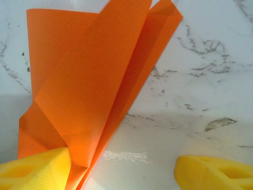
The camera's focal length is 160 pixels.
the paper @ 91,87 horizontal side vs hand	left
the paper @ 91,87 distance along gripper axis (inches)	0.4
